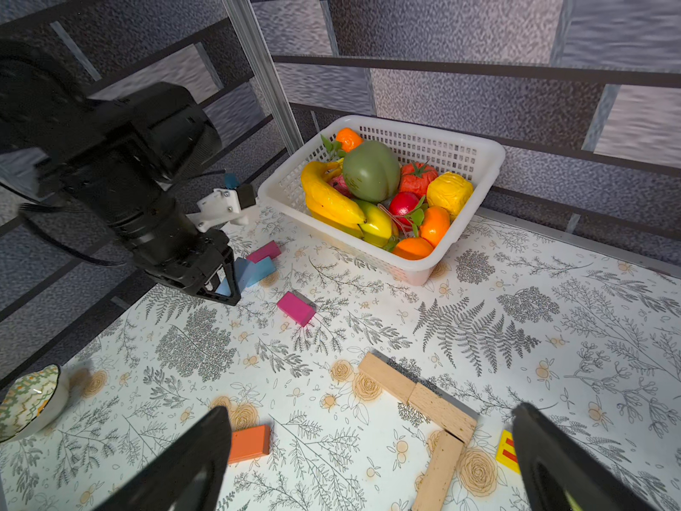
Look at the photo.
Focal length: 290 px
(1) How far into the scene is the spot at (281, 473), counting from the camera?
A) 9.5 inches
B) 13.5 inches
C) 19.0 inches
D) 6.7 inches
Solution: B
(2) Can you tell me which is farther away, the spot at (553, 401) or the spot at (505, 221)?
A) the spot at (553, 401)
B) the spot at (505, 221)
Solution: B
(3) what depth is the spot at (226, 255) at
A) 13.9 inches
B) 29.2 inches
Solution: A
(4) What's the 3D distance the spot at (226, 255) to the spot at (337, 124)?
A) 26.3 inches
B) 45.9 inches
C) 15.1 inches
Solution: C
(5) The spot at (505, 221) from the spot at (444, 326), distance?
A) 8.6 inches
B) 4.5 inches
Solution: A
